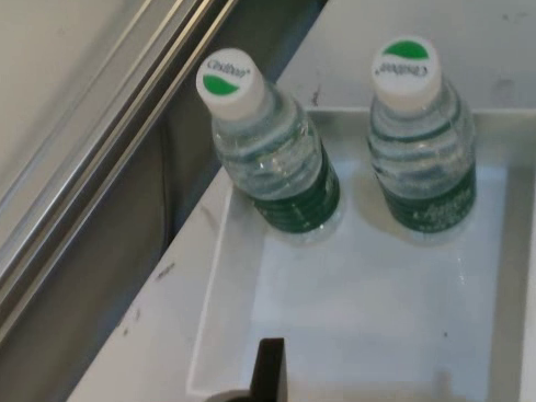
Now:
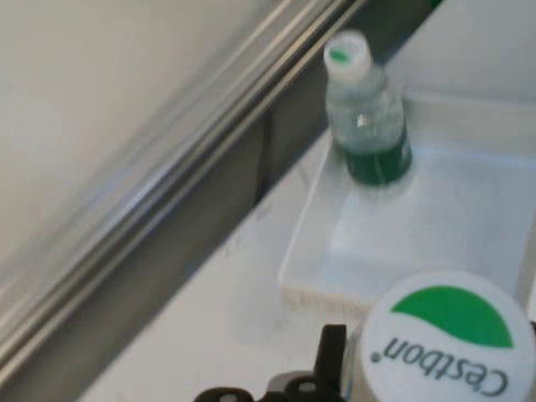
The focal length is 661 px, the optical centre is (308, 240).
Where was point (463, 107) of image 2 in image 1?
hidden
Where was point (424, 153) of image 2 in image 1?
[353, 171]
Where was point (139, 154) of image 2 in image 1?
[0, 209]
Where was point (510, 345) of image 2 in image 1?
out of view
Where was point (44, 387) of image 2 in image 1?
out of view
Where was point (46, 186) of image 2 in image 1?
out of view
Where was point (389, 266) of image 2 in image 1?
[330, 327]
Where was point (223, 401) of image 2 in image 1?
on the gripper
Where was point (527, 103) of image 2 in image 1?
[472, 94]
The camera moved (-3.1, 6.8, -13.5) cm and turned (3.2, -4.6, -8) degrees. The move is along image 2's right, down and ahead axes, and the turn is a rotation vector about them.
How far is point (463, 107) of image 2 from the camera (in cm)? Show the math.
Match in image 1: hidden, so can't triangulate
Estimated depth ~ 56.9 cm
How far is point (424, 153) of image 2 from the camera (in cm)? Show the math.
Match in image 1: (353, 171)
Lens distortion: small
Corrected for the turn = (353, 171) rotated by (-3.2, 4.6, 8) degrees = (413, 218)
Disparity in y = 218 - 153 = 65 px
Pixels from centre = 218 - 240 = -22 px
Depth = (focal length * move down - pixels from centre * move ahead) / disparity = (661 * 6.8 - (-22) * (-13.5)) / 65 = (4494.8 - 297) / 65 = 4197.8 / 65 = 64.6 cm
